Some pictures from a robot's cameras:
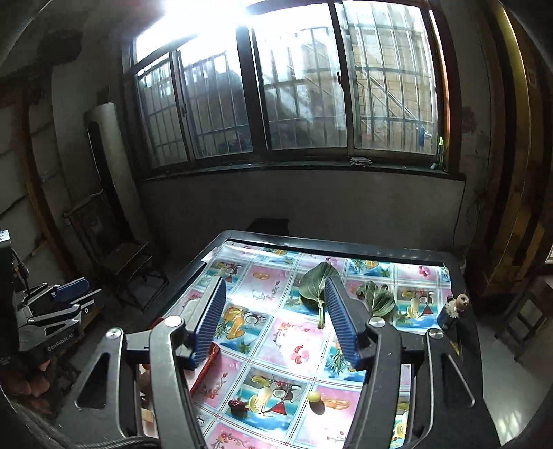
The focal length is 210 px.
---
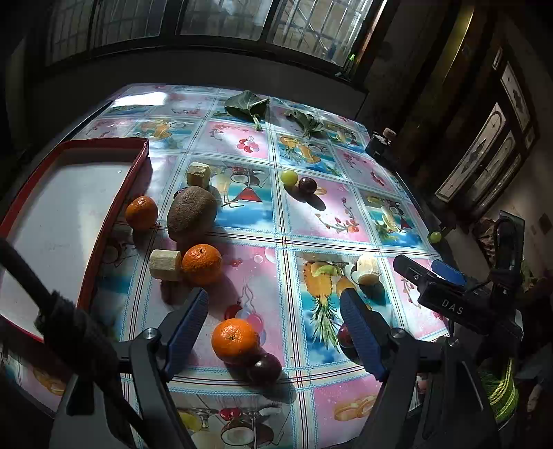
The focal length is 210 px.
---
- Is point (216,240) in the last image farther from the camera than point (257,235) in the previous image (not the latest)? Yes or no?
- no
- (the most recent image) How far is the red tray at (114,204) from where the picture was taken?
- 17.0 centimeters
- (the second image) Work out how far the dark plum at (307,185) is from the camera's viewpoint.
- 28.6 centimeters
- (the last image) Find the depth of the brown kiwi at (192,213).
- 18.4 centimeters
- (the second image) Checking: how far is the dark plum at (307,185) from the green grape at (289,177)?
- 2.8 centimeters
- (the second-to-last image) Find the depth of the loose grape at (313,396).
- 28.2 centimeters
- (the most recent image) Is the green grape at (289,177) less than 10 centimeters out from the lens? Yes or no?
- no
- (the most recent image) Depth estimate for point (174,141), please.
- 30.5 centimeters
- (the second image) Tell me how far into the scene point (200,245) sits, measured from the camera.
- 17.4 centimeters
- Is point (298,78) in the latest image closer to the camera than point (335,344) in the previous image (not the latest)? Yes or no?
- no
